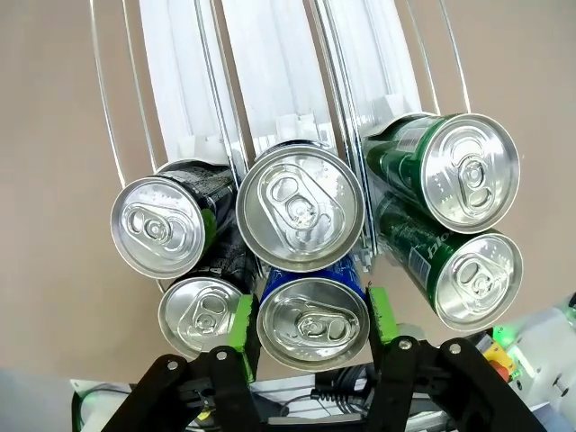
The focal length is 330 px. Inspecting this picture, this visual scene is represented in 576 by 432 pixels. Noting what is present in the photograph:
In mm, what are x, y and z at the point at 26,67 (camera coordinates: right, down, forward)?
(-285, -167, 243)

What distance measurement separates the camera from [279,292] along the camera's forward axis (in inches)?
5.49

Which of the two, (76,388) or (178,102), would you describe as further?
(76,388)

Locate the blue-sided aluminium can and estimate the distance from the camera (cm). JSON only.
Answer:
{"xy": [312, 332], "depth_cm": 14.1}

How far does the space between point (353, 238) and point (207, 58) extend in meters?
0.20

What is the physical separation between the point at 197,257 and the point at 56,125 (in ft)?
0.81

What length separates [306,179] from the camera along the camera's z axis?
127 millimetres

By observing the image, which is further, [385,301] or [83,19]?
[83,19]

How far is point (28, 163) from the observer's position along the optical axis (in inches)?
10.68

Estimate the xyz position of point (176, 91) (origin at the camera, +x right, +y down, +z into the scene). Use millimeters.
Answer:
(-91, -106, 245)

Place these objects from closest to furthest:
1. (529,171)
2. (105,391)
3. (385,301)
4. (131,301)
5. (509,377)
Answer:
(385,301), (529,171), (131,301), (509,377), (105,391)

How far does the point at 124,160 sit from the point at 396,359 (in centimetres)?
27.0

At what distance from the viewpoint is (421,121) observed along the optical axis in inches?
6.00

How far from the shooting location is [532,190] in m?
0.26

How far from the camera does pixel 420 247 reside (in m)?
0.16

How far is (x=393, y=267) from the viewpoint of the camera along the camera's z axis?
286 mm

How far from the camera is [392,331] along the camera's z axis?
0.12 m

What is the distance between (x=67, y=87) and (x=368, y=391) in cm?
57.5
